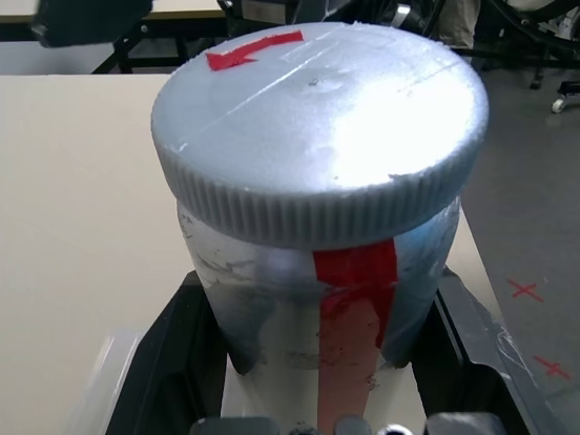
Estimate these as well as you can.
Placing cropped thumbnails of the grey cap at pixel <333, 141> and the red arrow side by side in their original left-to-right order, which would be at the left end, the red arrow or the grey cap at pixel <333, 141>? the red arrow
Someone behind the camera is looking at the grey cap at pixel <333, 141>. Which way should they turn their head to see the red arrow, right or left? left
